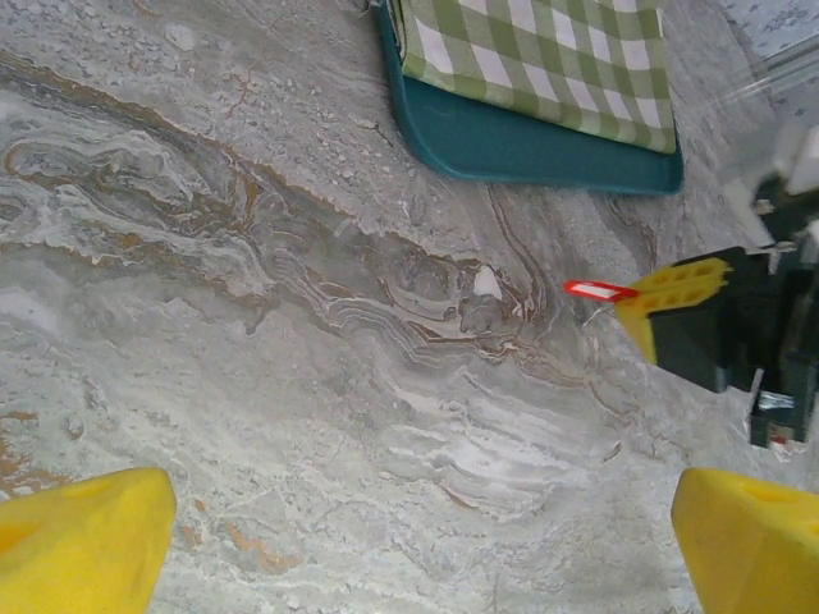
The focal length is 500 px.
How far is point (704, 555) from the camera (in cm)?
8.4
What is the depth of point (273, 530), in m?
0.185
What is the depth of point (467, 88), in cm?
26.9
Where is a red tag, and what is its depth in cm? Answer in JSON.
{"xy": [598, 291], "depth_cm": 29.6}
